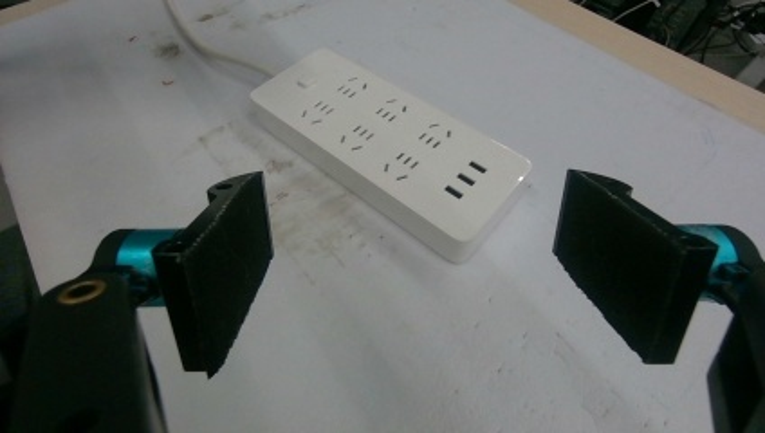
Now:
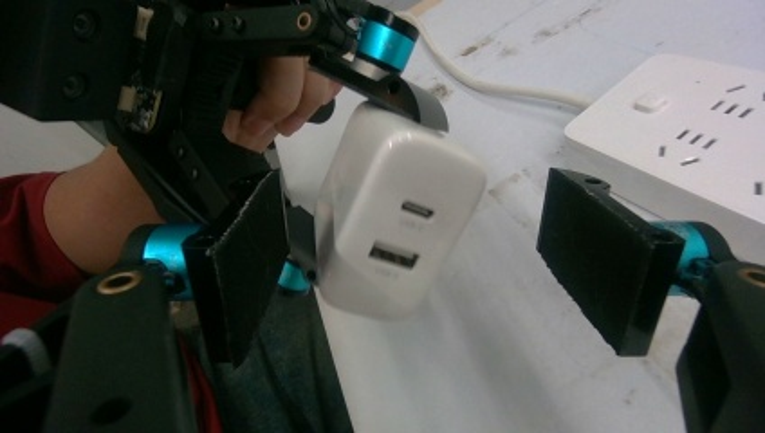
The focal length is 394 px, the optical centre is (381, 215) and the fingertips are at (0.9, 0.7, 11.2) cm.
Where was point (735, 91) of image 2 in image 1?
[352, 80]
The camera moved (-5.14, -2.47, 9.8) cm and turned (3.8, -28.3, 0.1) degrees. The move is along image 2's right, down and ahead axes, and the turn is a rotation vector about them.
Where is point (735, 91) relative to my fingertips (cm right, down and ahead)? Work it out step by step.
Match in image 1: (352, 80)
Lens distortion: small
With the camera's turn undone = (352, 80) rotated by (-3.8, 28.3, -0.1) degrees = (555, 98)
Shift in x = 555 - 735 = -180 px
Pixels from centre = 555 - 381 = 174 px
Depth = (focal length × move right - pixels from centre × move ahead) / shift = (394 × (-5.14) - 174 × 9.8) / (-180) = (-2025.16 - 1705.2) / (-180) = -3730.36 / (-180) = 20.7 cm
Right of the camera ≈ 18.8 cm
Down from the camera ≈ -6.7 cm
From the fingertips = (right, down, depth) - fingertips = (18.8, -6.7, 20.7) - (0.9, 0.7, 11.2) = (17.9, -7.4, 9.5) cm
If I closed now, would that point be between the fingertips? no
